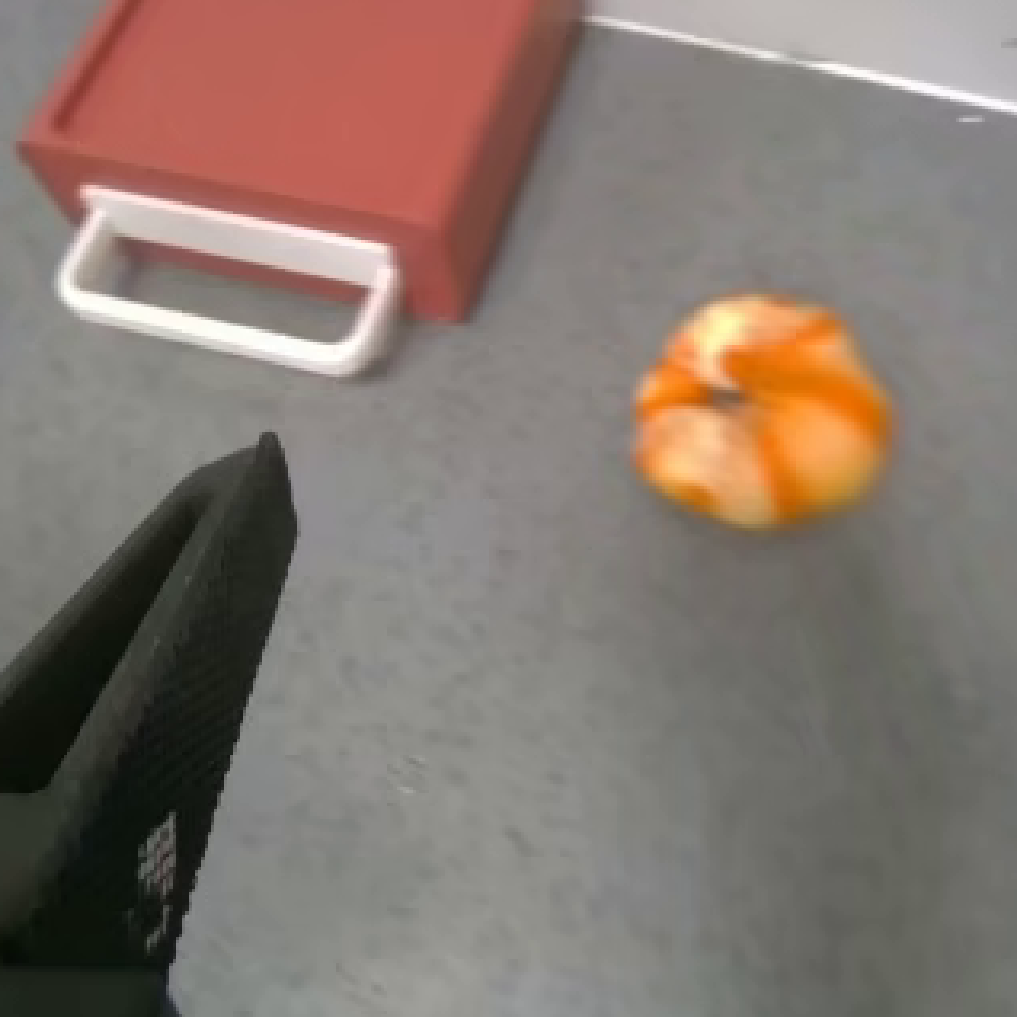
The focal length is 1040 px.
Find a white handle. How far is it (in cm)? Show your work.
Pixel: (241, 238)
Edges: (215, 349), (242, 217)
Size in the image = √((242 − 215)² + (349 − 217)²) = 135 px
Actual size ≈ 6.0 cm
Distance from the camera = focal length × actual size ÷ size in the image = 1040 × 6.0 ÷ 135 = 46.2 cm
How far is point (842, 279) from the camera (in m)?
0.492
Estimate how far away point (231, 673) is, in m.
0.104
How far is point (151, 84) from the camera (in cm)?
45.9
